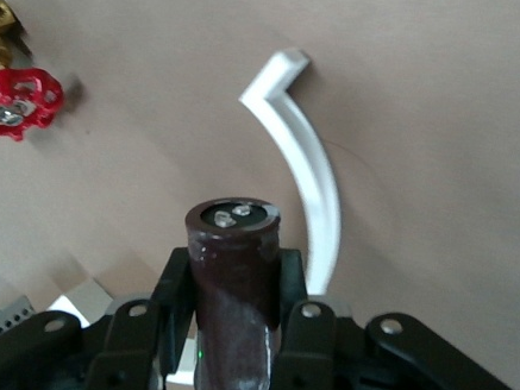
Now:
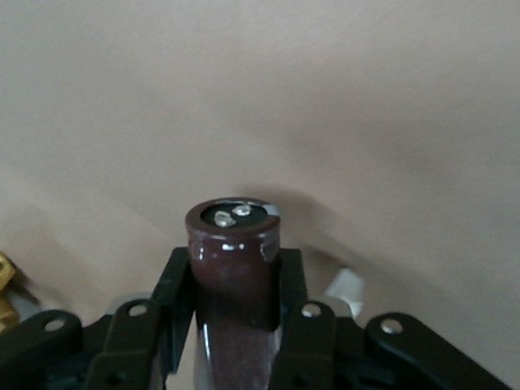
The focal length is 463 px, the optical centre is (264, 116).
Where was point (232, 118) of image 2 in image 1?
out of view
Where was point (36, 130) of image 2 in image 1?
out of view
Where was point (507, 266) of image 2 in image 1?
[439, 68]
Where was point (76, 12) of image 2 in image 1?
out of view
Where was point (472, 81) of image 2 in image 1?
out of view
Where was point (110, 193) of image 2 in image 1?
out of view
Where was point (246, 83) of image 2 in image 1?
out of view
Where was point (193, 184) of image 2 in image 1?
out of view
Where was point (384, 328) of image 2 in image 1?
on the gripper
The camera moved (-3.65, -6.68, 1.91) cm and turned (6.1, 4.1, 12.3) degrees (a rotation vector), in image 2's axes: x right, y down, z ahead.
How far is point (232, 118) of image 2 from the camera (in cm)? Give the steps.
Same point in image 1: out of view, so can't triangulate
Depth by eye ≈ 18.1 cm
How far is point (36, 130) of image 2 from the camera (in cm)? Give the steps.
Same point in image 1: out of view, so can't triangulate
Depth by eye ≈ 20.2 cm
